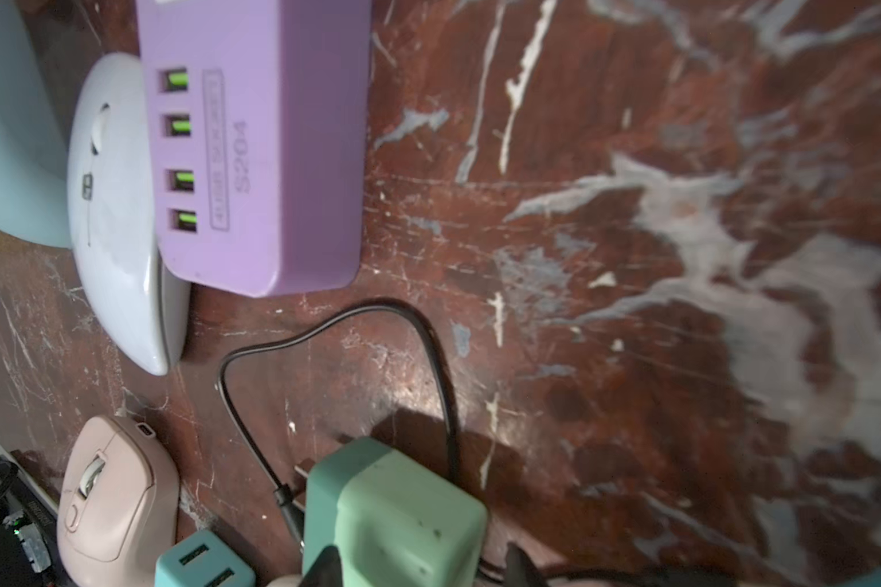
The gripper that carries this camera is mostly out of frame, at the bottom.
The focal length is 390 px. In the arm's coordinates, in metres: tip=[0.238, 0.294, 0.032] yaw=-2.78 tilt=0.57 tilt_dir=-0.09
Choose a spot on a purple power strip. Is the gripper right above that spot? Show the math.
Purple power strip: pixel (254, 65)
Spot straight below the gripper: (421, 562)
Offset right in the picture: about -0.036 m
Offset up in the picture: about 0.105 m
Picture right, in the arm's axes = (cos(yaw), sin(yaw)) = (cos(-2.78), sin(-2.78)) = (-0.935, -0.354)
Picture up, in the arm's axes = (-sin(yaw), cos(yaw)) = (0.354, -0.935)
Move = offset right * picture right + offset up * picture up = -0.036 * (-0.935, -0.354) + 0.105 * (0.354, -0.935) = (0.071, -0.085) m
Target = tip + move = (0.238, 0.294) + (0.071, -0.085) = (0.309, 0.209) m
Length of the move = sqrt(0.071^2 + (-0.085)^2) = 0.111 m
Lined up (within 0.02 m)? 0.111 >= 0.02, so no
